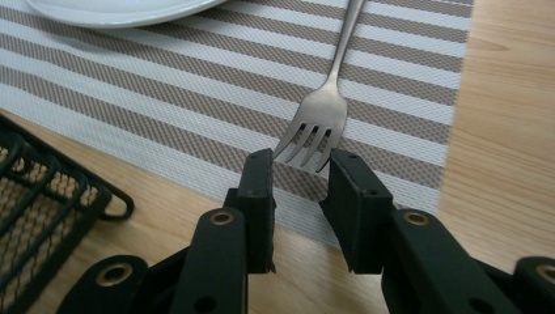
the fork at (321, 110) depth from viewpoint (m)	0.135
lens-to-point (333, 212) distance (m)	0.095
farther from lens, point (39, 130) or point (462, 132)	point (39, 130)
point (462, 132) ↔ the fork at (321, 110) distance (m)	0.064
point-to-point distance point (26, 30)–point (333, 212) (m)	0.238
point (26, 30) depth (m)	0.193
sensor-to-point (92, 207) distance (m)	0.092
